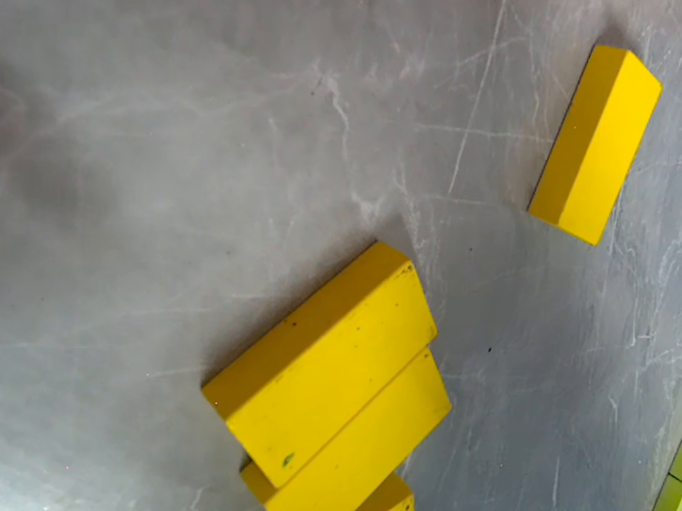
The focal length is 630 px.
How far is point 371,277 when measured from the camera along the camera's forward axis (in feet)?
0.559

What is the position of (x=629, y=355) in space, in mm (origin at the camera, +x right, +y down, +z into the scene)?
(146, 47, 299)

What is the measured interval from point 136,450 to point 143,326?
0.098ft

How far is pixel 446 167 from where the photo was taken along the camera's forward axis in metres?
0.186

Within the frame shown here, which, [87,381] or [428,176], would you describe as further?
[428,176]

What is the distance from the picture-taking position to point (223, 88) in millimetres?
142

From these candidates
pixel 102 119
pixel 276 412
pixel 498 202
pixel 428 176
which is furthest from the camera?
pixel 498 202

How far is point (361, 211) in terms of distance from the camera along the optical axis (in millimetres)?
174

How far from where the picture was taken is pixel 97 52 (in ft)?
0.416

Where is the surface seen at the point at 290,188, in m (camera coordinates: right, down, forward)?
(-0.011, -0.015, 0.159)

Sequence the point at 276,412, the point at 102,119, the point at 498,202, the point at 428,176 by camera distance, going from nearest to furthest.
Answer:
1. the point at 102,119
2. the point at 276,412
3. the point at 428,176
4. the point at 498,202

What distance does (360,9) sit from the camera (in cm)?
15.2

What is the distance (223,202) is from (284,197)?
0.015m

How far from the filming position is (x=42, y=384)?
0.143 m

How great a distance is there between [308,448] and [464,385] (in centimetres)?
7.7

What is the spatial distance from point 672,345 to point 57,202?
312 mm

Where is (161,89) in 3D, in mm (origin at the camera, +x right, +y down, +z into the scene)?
(-34, -31, 135)

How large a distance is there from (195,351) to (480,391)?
0.116m

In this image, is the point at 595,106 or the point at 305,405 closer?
the point at 305,405

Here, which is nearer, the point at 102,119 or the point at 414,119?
the point at 102,119

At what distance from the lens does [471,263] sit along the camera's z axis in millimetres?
206

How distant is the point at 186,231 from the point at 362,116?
0.050 m

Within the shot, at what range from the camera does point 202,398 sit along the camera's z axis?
16.5 cm
